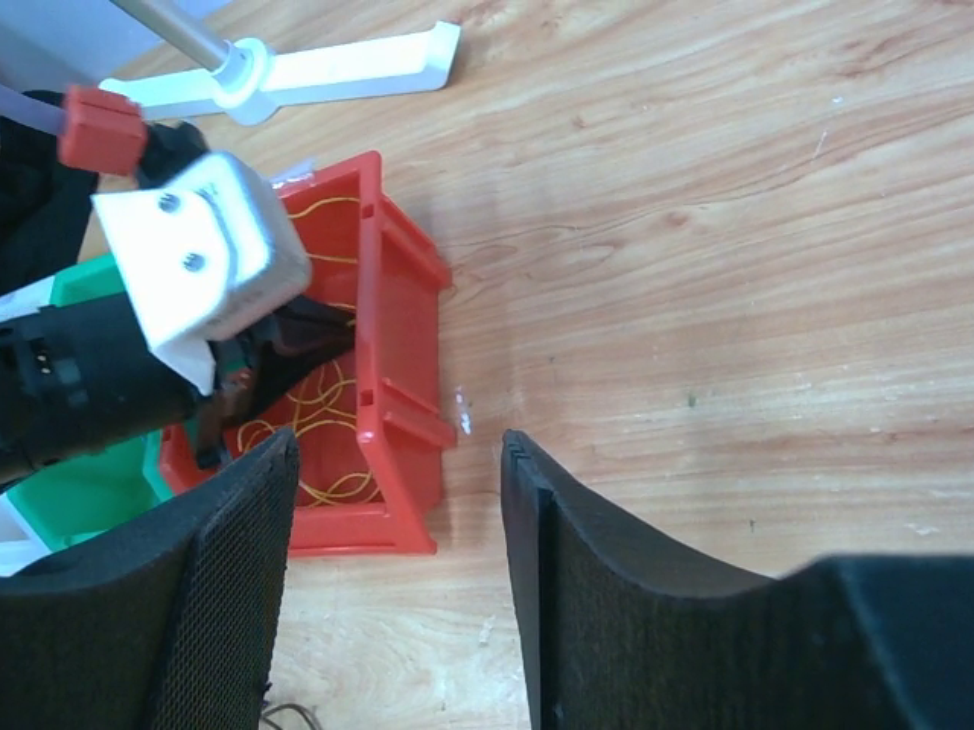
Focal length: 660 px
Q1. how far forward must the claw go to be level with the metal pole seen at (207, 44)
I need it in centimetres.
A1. 37.1

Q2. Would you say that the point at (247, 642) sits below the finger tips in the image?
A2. yes

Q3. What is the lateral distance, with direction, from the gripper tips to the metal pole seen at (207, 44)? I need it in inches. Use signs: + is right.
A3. -5.7

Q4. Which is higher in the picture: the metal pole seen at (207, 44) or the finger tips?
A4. the metal pole seen at (207, 44)

